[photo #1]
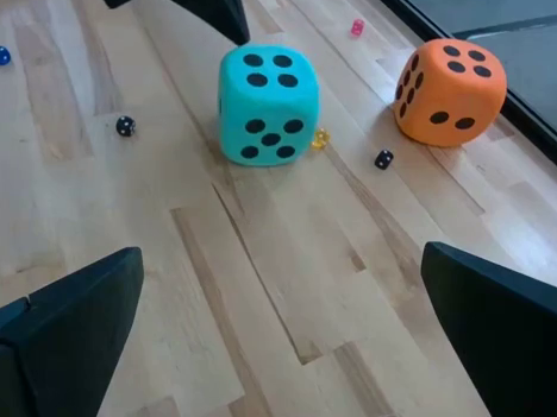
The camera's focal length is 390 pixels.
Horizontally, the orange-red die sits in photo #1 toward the right.
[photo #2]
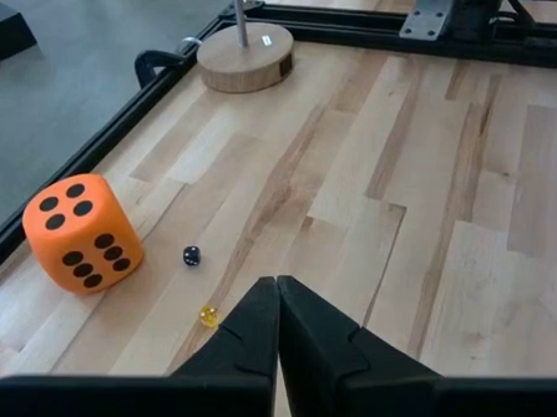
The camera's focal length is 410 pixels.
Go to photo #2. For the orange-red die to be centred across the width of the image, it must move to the right.
